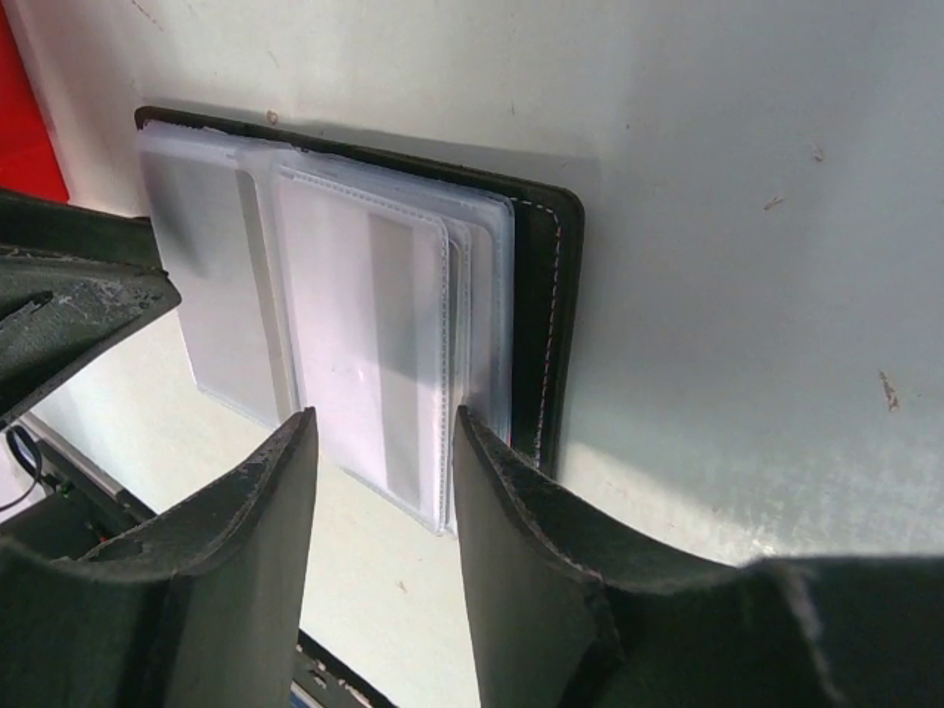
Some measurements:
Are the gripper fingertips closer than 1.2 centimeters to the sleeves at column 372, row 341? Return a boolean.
false
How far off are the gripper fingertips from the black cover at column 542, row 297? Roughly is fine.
approx. 2 inches
